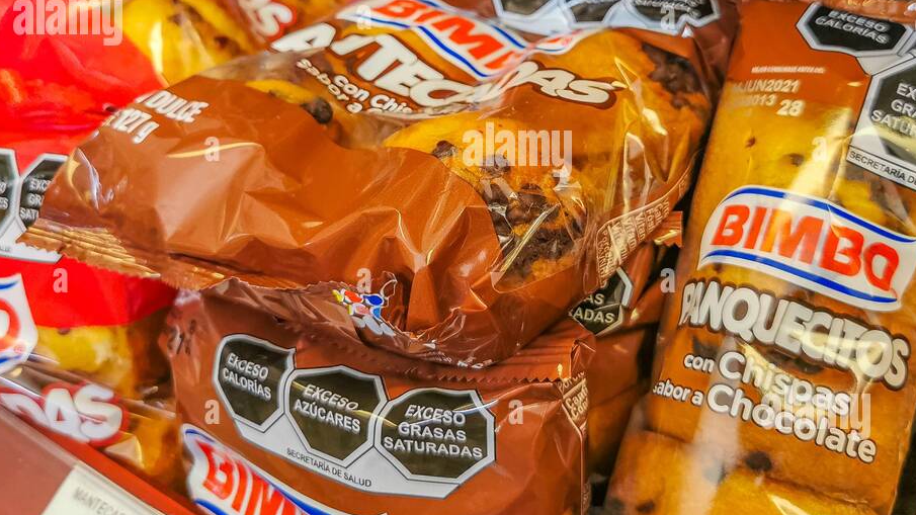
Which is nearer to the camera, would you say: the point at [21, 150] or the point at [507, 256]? The point at [507, 256]
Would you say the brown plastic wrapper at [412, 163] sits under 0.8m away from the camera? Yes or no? Yes
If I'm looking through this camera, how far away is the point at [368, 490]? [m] 0.369m
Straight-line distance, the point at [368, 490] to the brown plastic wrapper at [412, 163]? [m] 0.092m
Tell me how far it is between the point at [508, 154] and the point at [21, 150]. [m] 0.184m
